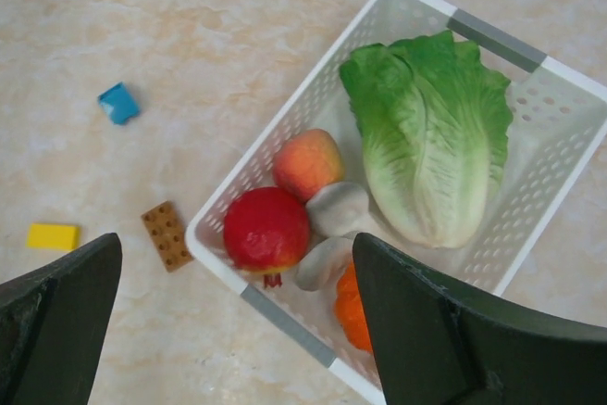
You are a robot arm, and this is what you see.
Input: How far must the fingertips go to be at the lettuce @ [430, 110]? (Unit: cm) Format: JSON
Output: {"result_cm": 22.1}
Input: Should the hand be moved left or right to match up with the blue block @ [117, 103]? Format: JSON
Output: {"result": "left"}
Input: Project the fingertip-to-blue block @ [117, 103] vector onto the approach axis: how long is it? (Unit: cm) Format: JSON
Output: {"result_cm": 25.3}
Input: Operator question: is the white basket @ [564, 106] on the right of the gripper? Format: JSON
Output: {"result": true}
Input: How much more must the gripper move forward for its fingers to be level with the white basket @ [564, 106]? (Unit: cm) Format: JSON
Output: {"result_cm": 17.6}
